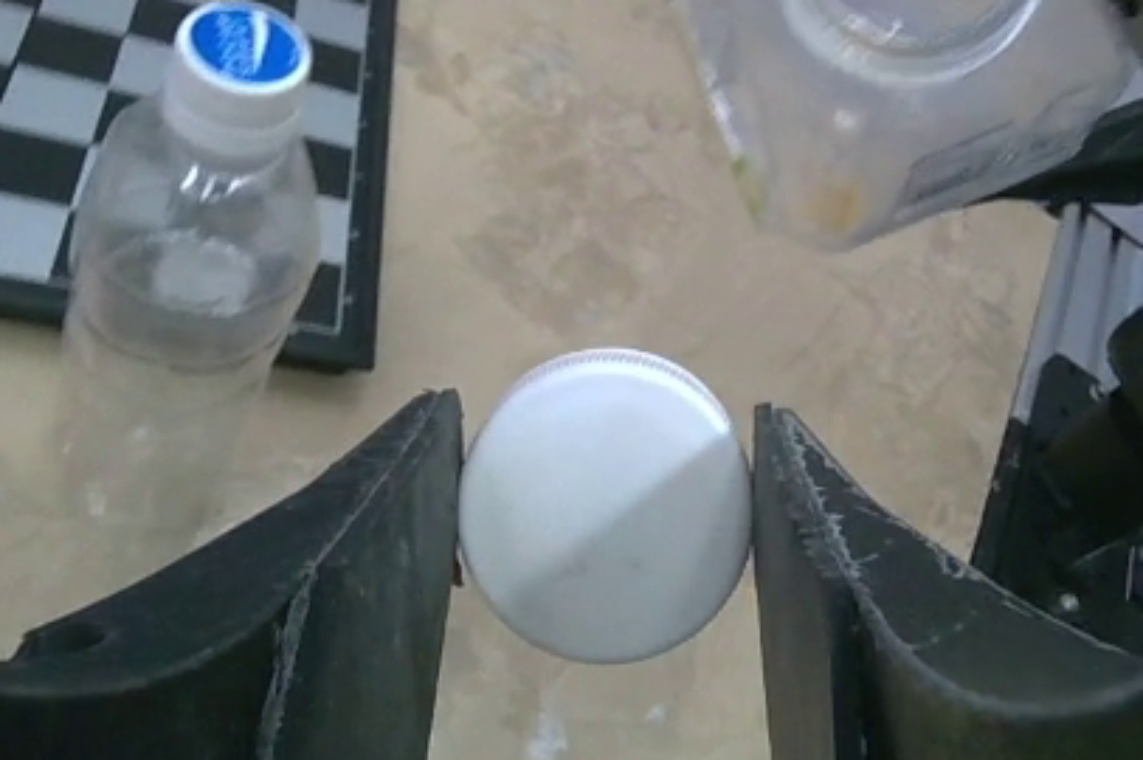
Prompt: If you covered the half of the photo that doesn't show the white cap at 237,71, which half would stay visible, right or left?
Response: Left.

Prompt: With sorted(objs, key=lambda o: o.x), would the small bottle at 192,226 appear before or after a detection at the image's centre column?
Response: Before.

